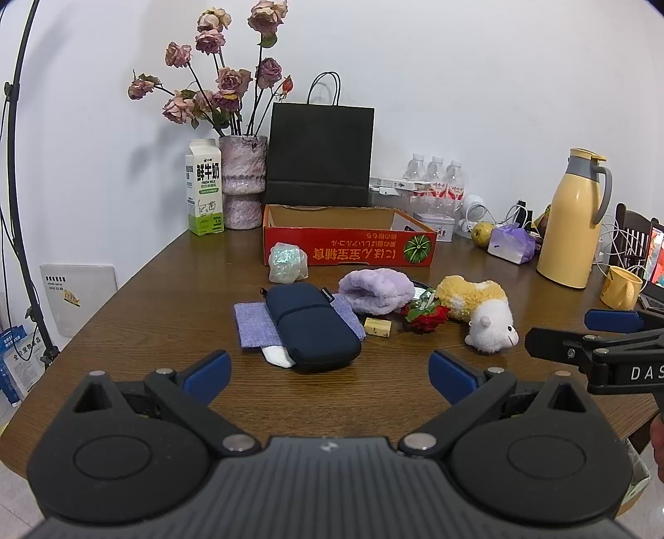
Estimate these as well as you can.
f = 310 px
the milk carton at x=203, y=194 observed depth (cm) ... 66.9
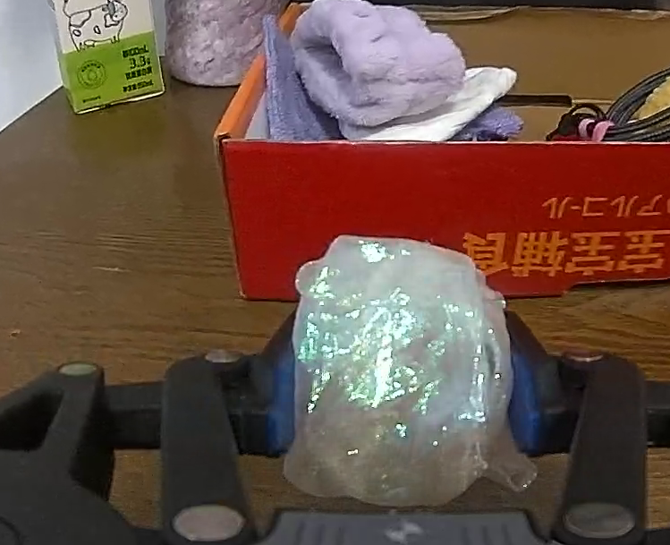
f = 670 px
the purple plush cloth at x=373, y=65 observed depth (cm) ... 26.9
